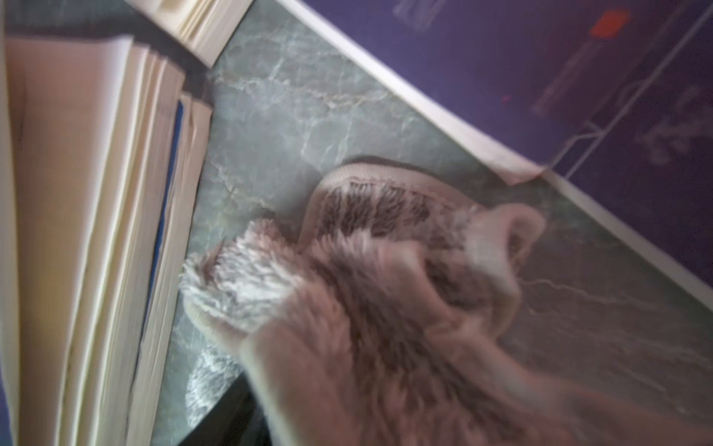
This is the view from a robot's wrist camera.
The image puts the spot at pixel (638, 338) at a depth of 8.8 cm.
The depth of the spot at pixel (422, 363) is 7.2 cm.
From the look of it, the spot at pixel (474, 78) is 8.7 cm from the camera.
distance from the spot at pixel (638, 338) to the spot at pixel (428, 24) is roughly 12.8 cm
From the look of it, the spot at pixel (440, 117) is 9.4 cm from the camera.
